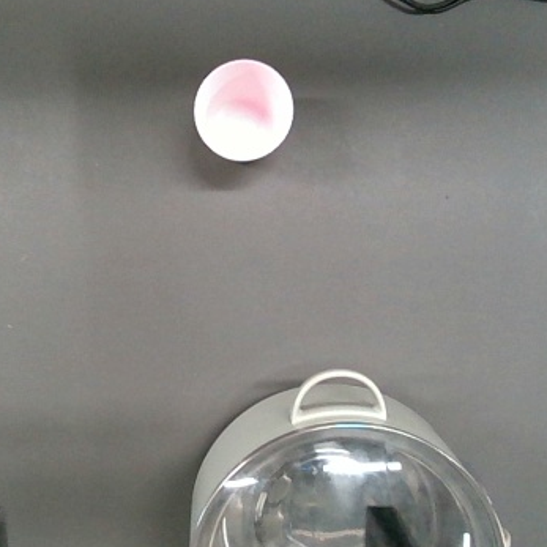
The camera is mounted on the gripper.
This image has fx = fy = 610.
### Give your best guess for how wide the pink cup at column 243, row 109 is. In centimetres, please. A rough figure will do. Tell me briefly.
Probably around 8 cm.

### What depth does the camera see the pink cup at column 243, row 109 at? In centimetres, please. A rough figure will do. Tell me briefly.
Somewhere near 52 cm.

